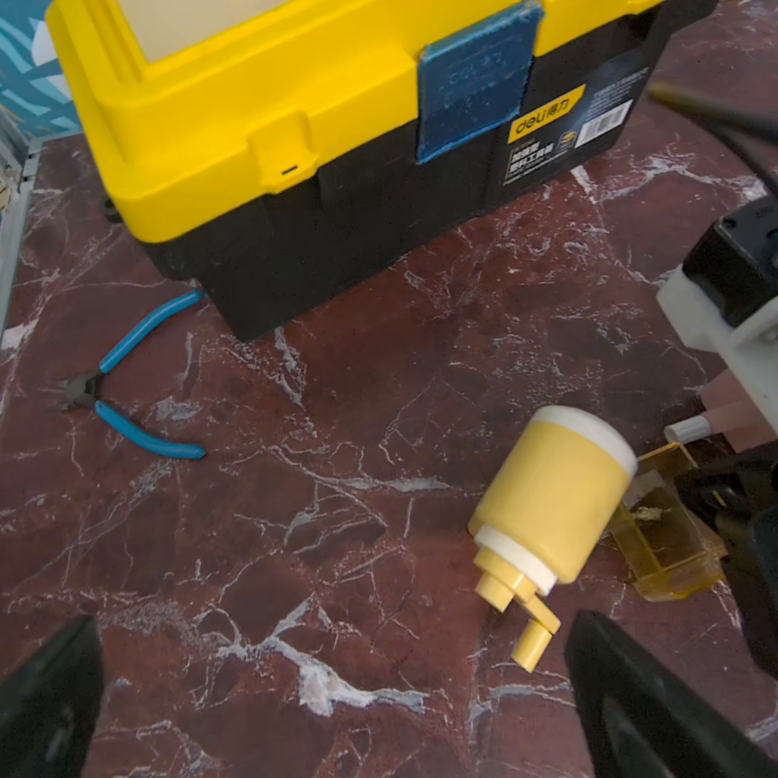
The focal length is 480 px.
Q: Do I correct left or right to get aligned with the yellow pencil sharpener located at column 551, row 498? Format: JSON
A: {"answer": "right"}
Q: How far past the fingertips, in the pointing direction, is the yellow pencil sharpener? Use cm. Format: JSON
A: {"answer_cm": 9.1}
